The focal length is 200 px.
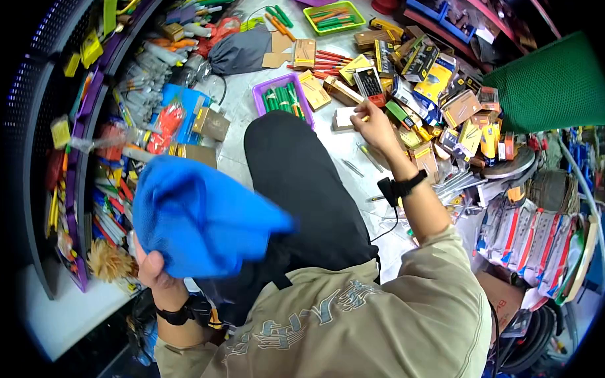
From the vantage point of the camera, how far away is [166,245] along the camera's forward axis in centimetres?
16.4

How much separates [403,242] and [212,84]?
1.186m

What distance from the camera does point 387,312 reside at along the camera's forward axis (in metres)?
0.211

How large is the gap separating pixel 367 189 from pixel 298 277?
58.5 cm

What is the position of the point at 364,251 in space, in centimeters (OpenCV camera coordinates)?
(12.6, 12.8, 39.0)

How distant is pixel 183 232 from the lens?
6.29 inches

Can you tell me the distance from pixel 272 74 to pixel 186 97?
404 mm

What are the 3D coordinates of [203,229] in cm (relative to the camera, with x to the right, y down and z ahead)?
(-9.0, 3.7, 16.6)

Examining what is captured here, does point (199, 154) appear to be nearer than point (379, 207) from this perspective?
Yes

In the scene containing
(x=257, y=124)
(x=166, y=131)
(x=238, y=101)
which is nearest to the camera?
(x=257, y=124)

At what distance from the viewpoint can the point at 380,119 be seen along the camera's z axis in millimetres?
387

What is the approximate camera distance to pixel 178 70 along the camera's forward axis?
0.743m

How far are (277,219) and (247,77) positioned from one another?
32.57 inches

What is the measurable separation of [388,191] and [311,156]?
8.06 inches

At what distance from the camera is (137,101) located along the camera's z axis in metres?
0.561

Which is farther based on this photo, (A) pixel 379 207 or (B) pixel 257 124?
(A) pixel 379 207

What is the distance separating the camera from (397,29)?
0.714 meters

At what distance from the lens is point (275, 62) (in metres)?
0.808

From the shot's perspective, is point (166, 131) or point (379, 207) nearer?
point (166, 131)

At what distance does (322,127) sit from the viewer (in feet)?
2.820

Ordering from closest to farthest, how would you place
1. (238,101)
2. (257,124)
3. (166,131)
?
(257,124)
(166,131)
(238,101)

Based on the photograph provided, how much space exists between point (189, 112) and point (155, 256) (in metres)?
0.734

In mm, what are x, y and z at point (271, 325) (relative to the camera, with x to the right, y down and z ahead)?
(-53, 225, 279)
